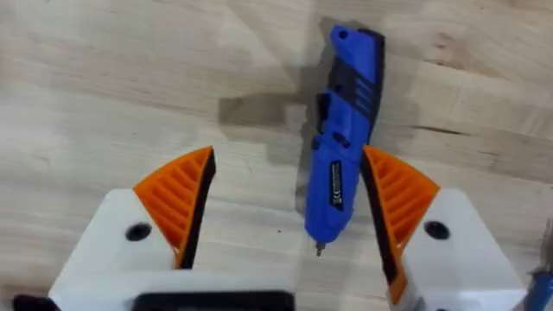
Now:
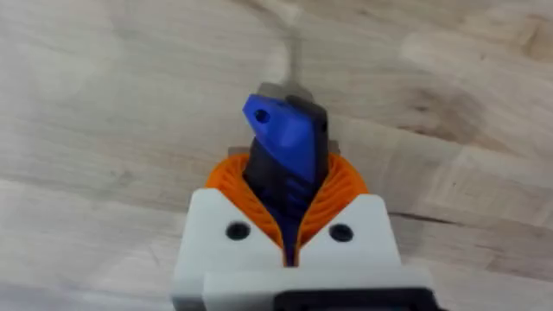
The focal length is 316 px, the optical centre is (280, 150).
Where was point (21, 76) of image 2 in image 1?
[173, 30]
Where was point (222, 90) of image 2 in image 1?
[306, 36]
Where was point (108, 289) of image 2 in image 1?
[212, 193]
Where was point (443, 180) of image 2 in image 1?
[456, 99]
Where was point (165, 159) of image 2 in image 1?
[263, 88]
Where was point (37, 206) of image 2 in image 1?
[170, 127]
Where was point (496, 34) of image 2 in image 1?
out of view
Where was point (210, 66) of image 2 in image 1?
[299, 19]
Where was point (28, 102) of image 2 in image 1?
[175, 48]
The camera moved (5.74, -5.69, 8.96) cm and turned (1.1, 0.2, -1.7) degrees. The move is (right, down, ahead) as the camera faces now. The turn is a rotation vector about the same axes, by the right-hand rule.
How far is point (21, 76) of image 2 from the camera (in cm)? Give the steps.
Match in image 1: (173, 30)
Lens distortion: small
With the camera's turn undone = (173, 30) rotated by (-1.1, -0.2, 1.7) degrees = (176, 34)
Disparity in x = 176 - 21 = 155 px
Pixels from centre = 176 - 280 = -104 px
Depth = (focal length · move right - pixels from centre · move ahead) / disparity = (316 · 5.74 - (-104) · 8.96) / 155 = (1813.84 - (-931.84)) / 155 = 2745.68 / 155 = 17.7 cm
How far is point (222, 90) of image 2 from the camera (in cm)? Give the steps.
Match in image 1: (306, 36)
Lens distortion: small
With the camera's turn undone = (306, 36) rotated by (-1.1, -0.2, 1.7) degrees = (308, 44)
Disparity in x = 308 - 222 = 86 px
Pixels from centre = 308 - 280 = 28 px
Depth = (focal length · move right - pixels from centre · move ahead) / disparity = (316 · 5.74 - 28 · 8.96) / 86 = (1813.84 - 250.88) / 86 = 1562.96 / 86 = 18.2 cm
